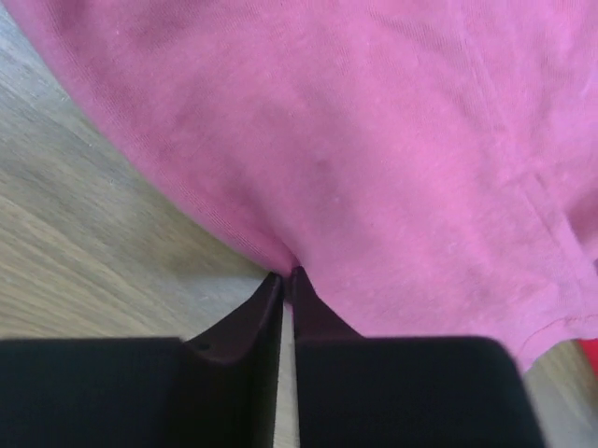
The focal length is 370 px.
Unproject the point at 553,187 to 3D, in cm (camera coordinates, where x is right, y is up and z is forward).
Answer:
(10.9, 1.7, 15.6)

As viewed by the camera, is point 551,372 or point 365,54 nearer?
point 365,54

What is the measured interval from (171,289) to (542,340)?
0.20 meters

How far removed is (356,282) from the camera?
156mm

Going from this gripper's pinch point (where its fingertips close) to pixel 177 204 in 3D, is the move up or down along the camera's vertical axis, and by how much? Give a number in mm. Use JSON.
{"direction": "up", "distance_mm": 27}

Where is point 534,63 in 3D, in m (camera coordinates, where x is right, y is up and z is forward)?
(0.085, 0.059, 0.132)

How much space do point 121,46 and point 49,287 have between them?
9.0cm

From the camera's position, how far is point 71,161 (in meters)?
0.11

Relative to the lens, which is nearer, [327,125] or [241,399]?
[241,399]

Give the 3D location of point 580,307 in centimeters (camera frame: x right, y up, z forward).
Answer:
(14.7, -4.3, 19.0)

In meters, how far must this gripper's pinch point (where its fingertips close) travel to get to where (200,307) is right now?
0.04

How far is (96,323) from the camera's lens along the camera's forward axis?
0.14 meters

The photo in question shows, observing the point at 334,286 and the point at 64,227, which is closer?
the point at 64,227

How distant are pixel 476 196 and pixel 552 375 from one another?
0.16m

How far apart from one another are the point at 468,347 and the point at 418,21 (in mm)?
116

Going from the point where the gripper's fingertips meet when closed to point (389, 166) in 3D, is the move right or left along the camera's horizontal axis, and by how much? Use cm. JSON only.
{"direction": "right", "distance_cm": 3.9}

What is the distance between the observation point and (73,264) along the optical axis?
130 mm

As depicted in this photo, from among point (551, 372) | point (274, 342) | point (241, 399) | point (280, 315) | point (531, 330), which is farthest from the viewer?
point (551, 372)

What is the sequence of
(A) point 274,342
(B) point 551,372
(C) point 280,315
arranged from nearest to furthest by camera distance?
1. (A) point 274,342
2. (C) point 280,315
3. (B) point 551,372

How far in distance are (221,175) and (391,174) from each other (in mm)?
62

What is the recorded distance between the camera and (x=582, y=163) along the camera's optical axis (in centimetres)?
15.4

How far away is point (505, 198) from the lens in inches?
6.08

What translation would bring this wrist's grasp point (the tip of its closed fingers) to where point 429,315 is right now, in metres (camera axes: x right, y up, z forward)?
(0.067, -0.023, 0.025)

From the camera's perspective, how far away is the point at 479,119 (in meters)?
0.14

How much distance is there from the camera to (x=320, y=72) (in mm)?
117

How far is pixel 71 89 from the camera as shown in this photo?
0.10 meters

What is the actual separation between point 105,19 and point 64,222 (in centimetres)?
6.5
